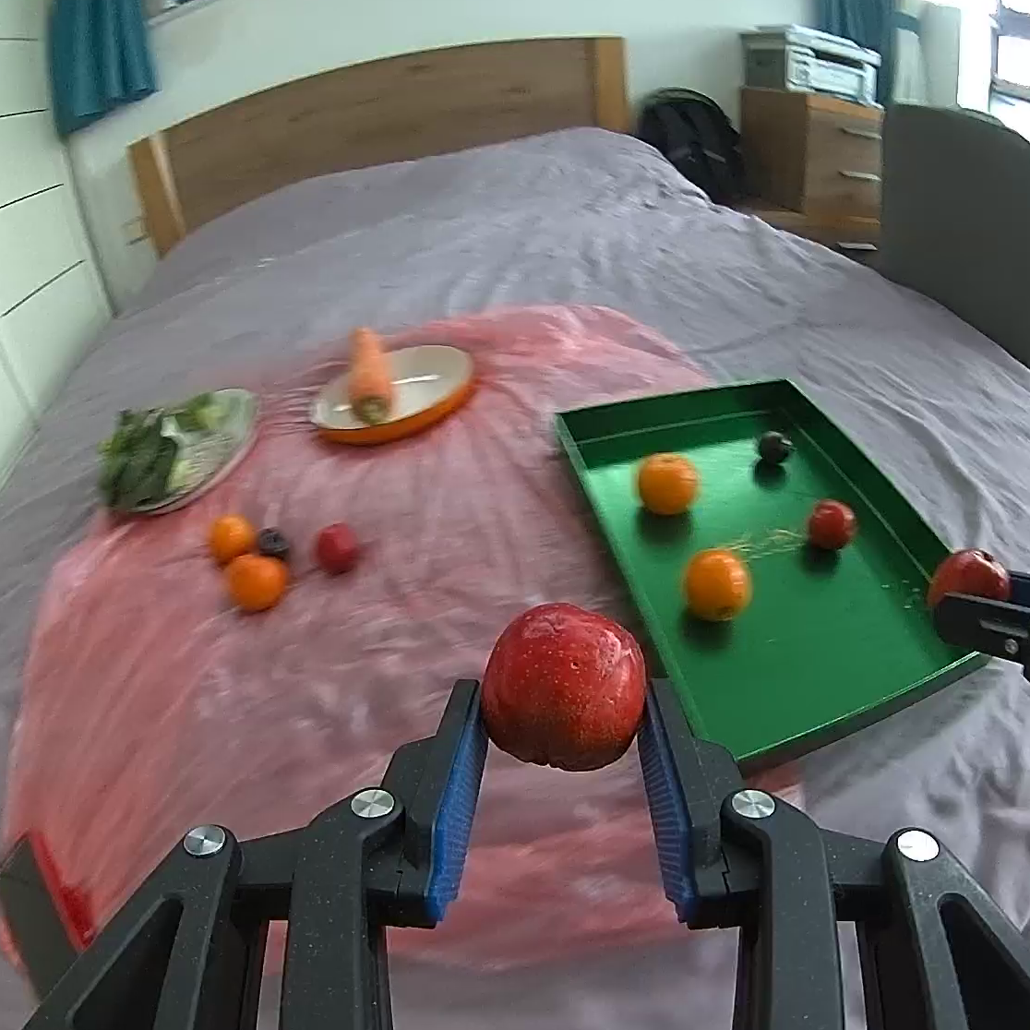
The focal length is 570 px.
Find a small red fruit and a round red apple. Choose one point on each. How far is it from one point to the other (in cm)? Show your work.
Small red fruit: at (972, 570), depth ≈ 16.2 cm
Round red apple: at (567, 675), depth ≈ 10.1 cm
Difference across the image ≈ 14.6 cm
Depth difference = 16.2 - 10.1 = 6.1 cm
Distance = sqrt(difference across the image^2 + depth difference^2) = sqrt(14.6^2 + 6.1^2) = 15.8 cm
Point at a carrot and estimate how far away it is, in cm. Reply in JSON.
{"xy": [372, 395], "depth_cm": 48.7}
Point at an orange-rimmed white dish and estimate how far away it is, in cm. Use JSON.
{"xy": [434, 375], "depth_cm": 55.8}
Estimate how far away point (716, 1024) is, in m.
0.18
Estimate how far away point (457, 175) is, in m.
1.15
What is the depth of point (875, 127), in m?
1.23
